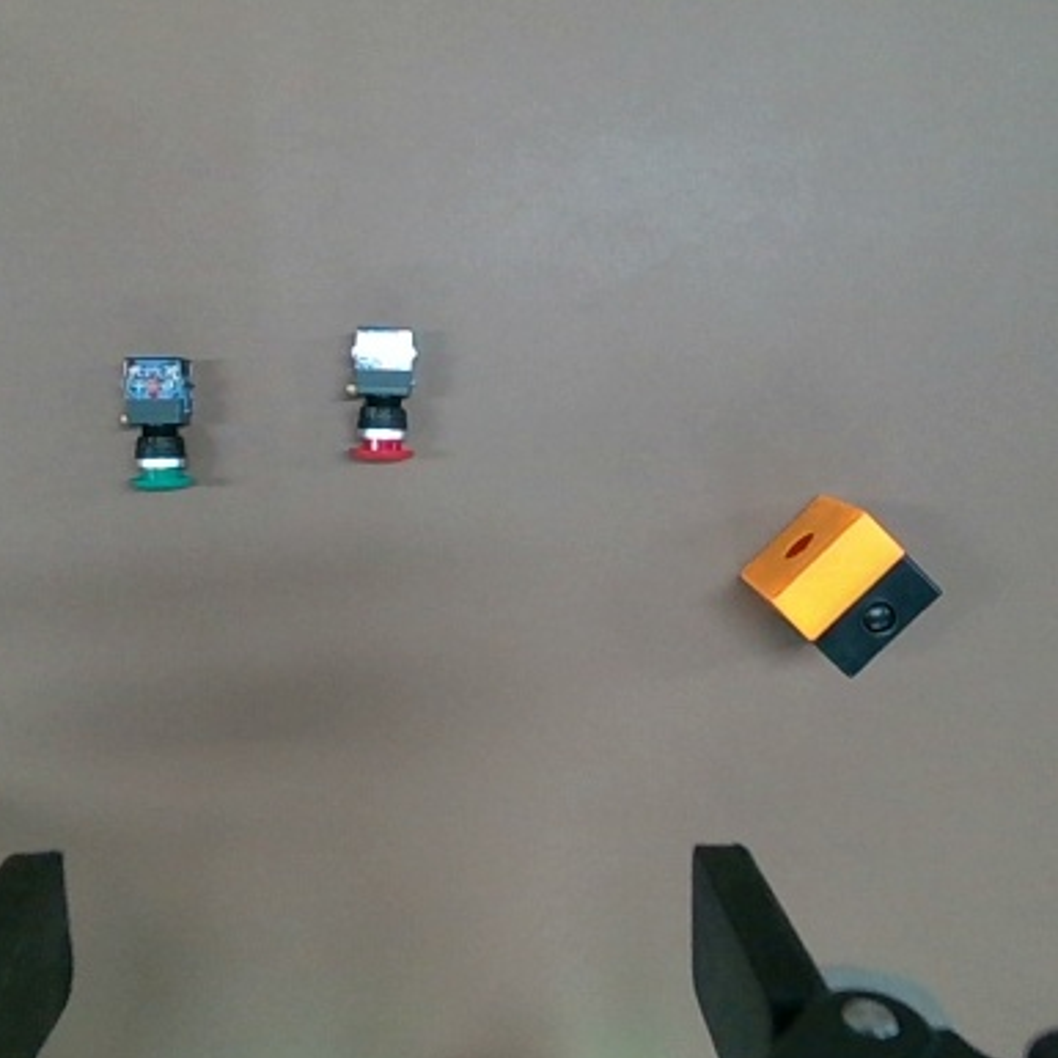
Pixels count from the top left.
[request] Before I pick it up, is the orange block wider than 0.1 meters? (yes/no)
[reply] No.
